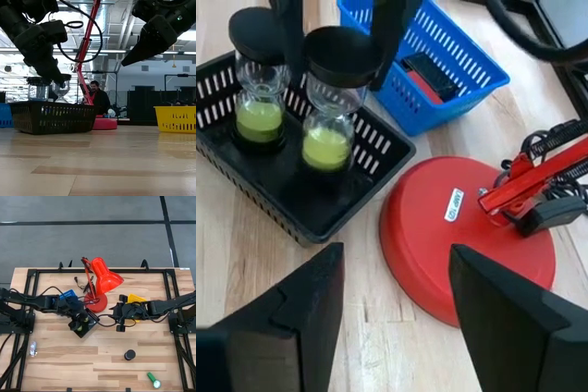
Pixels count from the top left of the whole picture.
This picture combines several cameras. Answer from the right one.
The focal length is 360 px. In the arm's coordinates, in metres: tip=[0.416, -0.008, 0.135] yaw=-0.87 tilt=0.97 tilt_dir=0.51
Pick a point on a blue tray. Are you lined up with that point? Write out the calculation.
Blue tray: at (452, 54)
Spot straight below the gripper: (320, 349)
Error right in the picture ≈ 0.115 m
Error up in the picture ≈ 0.295 m
Picture right, in the arm's axes = (cos(yaw), sin(yaw)) = (cos(-0.87), sin(-0.87)) = (0.645, -0.764)
Picture up, in the arm's axes = (-sin(yaw), cos(yaw)) = (0.764, 0.645)
Move = error right × picture right + error up × picture up = 0.115 × (0.645, -0.764) + 0.295 × (0.764, 0.645) = (0.300, 0.102) m
Target = tip + move = (0.416, -0.008) + (0.300, 0.102) = (0.716, 0.094) m
Distance to move = √(0.300² + 0.102²) = 0.317 m
Lined up (within 0.02 m)? 0.317 ≥ 0.02, so no
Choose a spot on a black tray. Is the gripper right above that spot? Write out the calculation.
Black tray: at (233, 179)
Spot straight below the gripper: (320, 349)
Error right in the picture ≈ -0.075 m
Error up in the picture ≈ 0.111 m
Picture right, in the arm's axes = (cos(yaw), sin(yaw)) = (cos(-0.87), sin(-0.87)) = (0.645, -0.764)
Picture up, in the arm's axes = (-sin(yaw), cos(yaw)) = (0.764, 0.645)
Move = error right × picture right + error up × picture up = -0.075 × (0.645, -0.764) + 0.111 × (0.764, 0.645) = (0.036, 0.129) m
Target = tip + move = (0.416, -0.008) + (0.036, 0.129) = (0.452, 0.121) m
Distance to move = √(0.036² + 0.129²) = 0.134 m
Lined up (within 0.02 m)? 0.134 ≥ 0.02, so no
